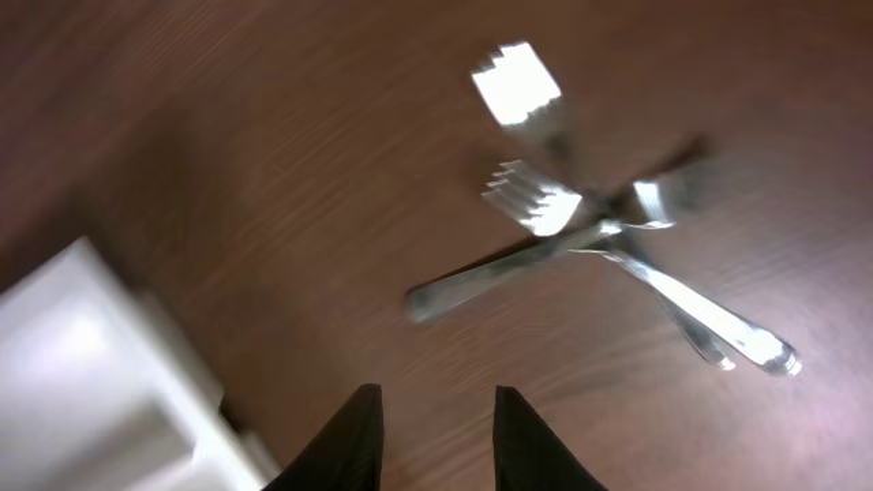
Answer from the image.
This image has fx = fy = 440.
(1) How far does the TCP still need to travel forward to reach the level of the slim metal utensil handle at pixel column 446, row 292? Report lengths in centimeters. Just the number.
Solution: 14.2
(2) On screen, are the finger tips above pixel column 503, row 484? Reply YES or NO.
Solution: YES.
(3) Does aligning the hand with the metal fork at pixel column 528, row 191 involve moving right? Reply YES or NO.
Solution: YES.
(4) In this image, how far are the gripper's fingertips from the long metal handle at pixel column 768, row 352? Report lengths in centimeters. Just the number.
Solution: 23.4
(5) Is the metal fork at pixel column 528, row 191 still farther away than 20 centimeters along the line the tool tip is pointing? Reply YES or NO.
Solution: NO.
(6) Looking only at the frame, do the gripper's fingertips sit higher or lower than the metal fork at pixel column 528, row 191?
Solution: Lower.
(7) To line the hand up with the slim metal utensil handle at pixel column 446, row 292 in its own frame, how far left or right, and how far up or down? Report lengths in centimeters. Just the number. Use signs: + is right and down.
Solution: [0.7, 5.6]
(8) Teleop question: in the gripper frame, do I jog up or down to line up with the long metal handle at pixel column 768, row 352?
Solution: down
